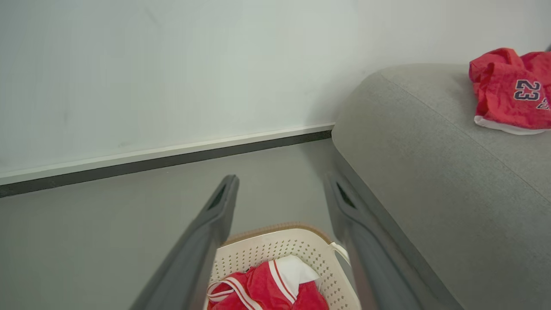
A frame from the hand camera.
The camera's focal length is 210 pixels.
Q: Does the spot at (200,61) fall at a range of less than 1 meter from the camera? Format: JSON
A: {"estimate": true}
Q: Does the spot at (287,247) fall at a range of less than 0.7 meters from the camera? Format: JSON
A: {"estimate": true}
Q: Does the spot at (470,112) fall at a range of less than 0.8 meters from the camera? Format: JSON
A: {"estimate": true}
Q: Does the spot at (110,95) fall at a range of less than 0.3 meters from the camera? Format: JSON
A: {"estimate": false}
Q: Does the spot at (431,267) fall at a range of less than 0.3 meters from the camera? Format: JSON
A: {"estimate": false}
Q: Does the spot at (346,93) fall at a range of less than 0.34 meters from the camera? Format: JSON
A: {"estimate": false}
